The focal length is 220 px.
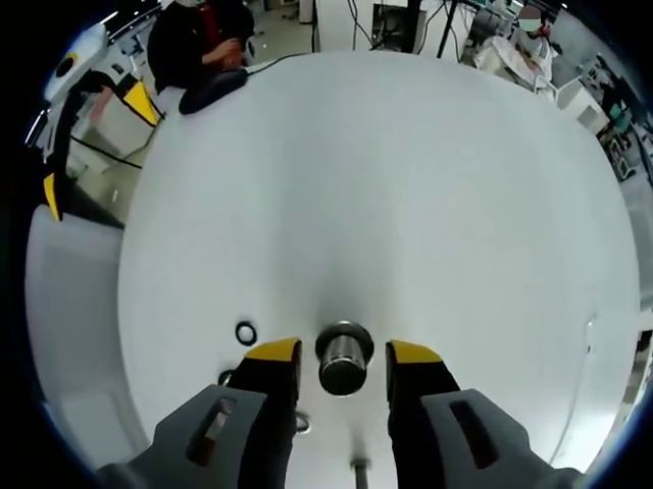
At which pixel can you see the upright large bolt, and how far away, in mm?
(343,359), 75 mm

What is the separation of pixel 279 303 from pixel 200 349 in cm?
8.4

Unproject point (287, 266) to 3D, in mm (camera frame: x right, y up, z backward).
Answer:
(-33, -12, -153)

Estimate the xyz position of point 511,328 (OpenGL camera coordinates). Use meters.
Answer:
(0.152, -0.068, -0.128)

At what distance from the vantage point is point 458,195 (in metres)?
0.16

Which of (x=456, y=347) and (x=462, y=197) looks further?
(x=462, y=197)

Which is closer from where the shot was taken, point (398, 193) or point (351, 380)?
point (351, 380)

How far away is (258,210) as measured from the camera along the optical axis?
166 mm

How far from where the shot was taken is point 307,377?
132mm

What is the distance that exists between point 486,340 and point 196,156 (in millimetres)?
330

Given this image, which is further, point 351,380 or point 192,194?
point 192,194

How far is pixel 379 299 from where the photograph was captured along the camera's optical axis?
0.14m

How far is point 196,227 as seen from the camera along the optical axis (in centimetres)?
16.6

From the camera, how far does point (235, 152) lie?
0.605 feet

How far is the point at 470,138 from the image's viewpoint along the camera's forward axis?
0.579 ft

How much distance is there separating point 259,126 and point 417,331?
0.24 meters

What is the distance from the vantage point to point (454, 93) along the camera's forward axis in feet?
0.65

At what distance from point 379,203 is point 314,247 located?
5.9 centimetres
